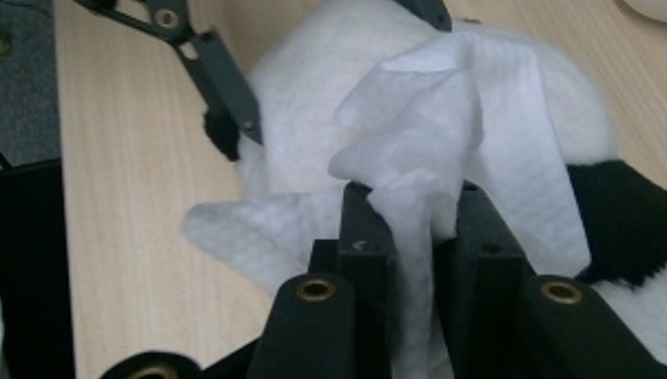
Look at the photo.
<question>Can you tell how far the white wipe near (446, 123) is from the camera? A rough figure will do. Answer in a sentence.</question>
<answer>The white wipe near (446, 123) appears at a camera distance of 4 inches.</answer>
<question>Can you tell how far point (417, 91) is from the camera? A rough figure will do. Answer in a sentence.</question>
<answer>Point (417, 91) appears at a camera distance of 4 inches.</answer>
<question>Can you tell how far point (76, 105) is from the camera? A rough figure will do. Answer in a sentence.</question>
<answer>Point (76, 105) appears at a camera distance of 10 inches.</answer>
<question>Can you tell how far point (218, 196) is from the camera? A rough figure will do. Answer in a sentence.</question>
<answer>Point (218, 196) appears at a camera distance of 9 inches.</answer>
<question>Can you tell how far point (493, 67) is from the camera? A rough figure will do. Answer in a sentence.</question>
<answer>Point (493, 67) appears at a camera distance of 4 inches.</answer>
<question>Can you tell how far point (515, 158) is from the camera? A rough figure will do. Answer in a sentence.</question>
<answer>Point (515, 158) appears at a camera distance of 4 inches.</answer>
